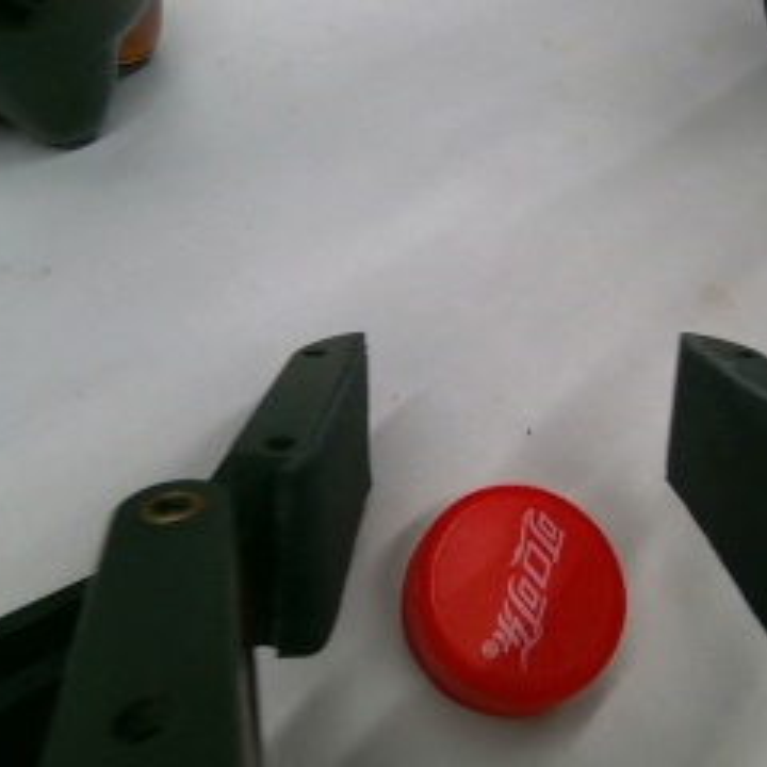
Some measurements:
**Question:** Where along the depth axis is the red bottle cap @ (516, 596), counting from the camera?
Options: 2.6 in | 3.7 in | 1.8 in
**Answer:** 3.7 in

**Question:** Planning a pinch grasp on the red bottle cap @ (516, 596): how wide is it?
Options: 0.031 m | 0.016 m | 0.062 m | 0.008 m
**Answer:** 0.031 m

